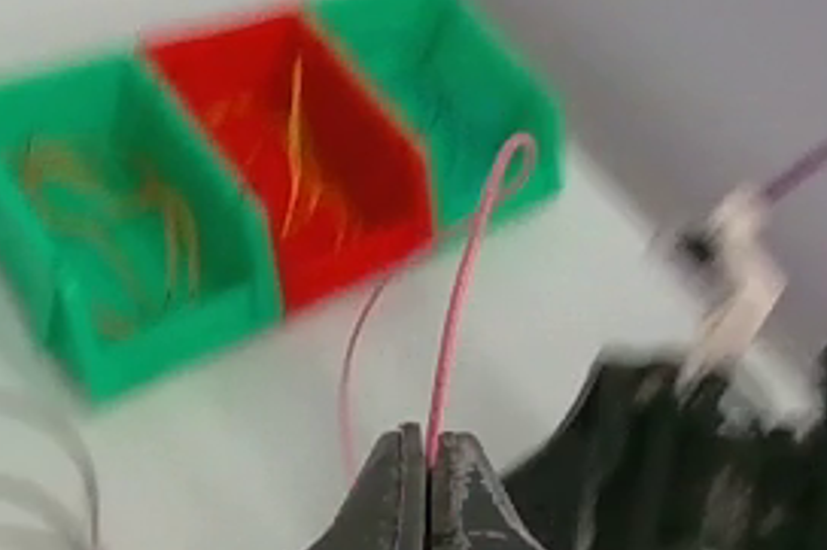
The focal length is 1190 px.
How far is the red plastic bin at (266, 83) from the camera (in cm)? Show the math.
Physical size ≈ 17.9 cm
Edge pixels: (241, 22), (376, 271)
Apparent size = √((376 − 241)² + (271 − 22)²) = 283 px
Depth = focal length × physical size / apparent size = 1190 × 17.9 / 283 = 75.3 cm
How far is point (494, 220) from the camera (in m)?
0.817
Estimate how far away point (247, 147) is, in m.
0.782
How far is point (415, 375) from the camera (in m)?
0.732
